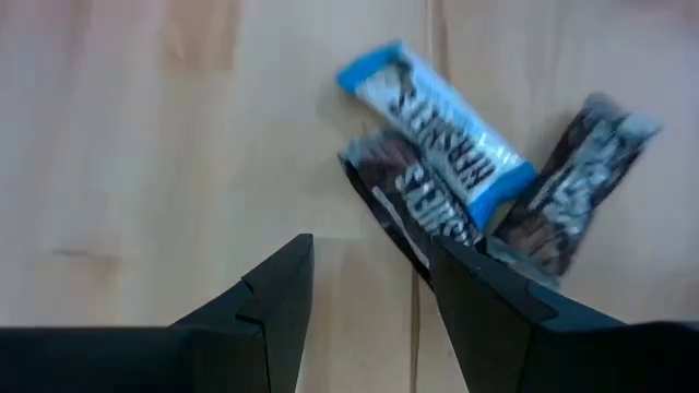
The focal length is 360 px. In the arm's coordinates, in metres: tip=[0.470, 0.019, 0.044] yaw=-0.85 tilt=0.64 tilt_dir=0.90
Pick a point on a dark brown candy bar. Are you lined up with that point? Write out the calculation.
Dark brown candy bar: at (605, 138)
Where the gripper would land if it went straight down: (385, 265)
Offset right in the picture: about 0.086 m
Offset up in the picture: about 0.047 m
Picture right, in the arm's axes = (cos(yaw), sin(yaw)) = (cos(-0.85), sin(-0.85)) = (0.660, -0.751)
Picture up, in the arm's axes = (-sin(yaw), cos(yaw)) = (0.751, 0.660)
Move = offset right * picture right + offset up * picture up = 0.086 * (0.660, -0.751) + 0.047 * (0.751, 0.660) = (0.092, -0.034) m
Goal = tip + move = (0.470, 0.019) + (0.092, -0.034) = (0.562, -0.015) m
Distance to move = sqrt(0.092^2 + (-0.034)^2) = 0.098 m
Lined up (within 0.02 m)? 0.098 >= 0.02, so no
